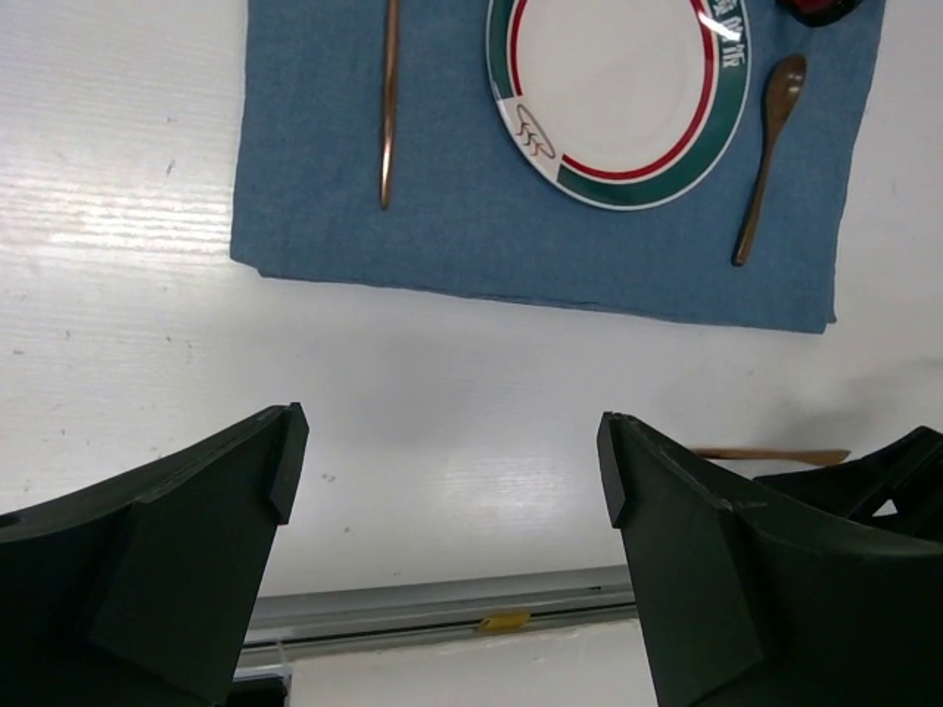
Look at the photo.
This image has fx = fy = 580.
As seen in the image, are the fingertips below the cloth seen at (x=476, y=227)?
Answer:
yes
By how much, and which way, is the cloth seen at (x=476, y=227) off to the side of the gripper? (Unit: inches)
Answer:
0.3 right
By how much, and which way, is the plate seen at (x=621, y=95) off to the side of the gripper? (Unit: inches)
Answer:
4.2 right
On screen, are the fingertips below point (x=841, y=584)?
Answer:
no
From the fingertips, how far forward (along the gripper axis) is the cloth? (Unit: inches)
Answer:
8.9
